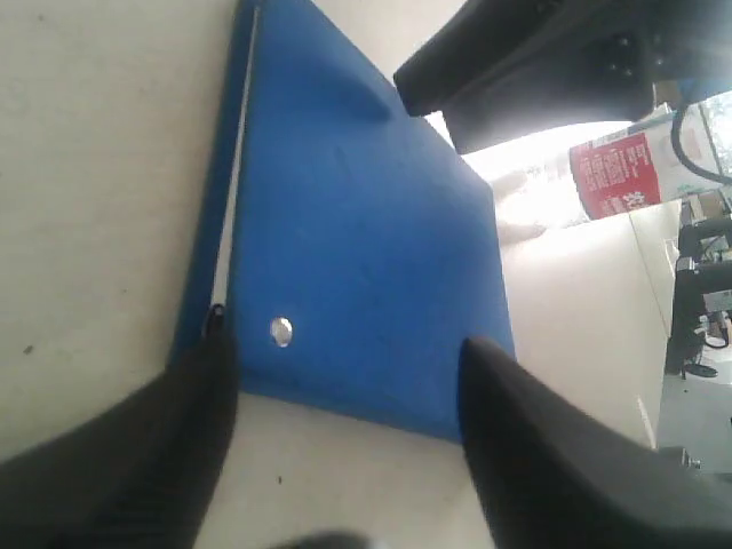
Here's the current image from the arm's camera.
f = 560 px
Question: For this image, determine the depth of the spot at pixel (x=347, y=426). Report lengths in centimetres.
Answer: ~19 cm

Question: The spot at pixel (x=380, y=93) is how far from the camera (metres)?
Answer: ~0.24 m

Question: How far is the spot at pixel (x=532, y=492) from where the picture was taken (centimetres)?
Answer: ~9 cm

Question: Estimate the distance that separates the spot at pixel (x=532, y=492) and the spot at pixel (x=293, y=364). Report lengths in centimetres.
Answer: ~8 cm

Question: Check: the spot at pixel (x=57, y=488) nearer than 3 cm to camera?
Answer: no

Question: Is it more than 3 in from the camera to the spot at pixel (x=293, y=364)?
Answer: yes

